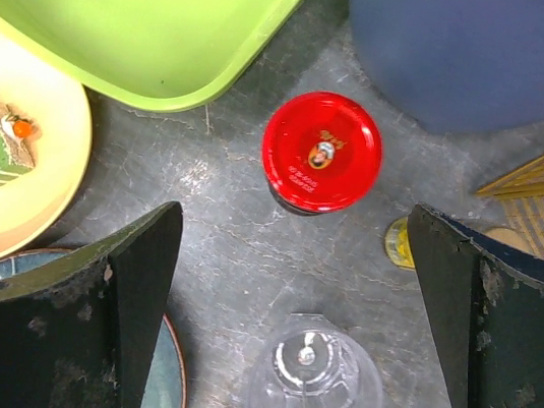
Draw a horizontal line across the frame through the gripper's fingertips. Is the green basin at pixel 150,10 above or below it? above
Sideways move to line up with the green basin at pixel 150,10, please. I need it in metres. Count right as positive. -0.130
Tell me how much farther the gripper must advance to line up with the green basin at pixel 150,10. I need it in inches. 10.2
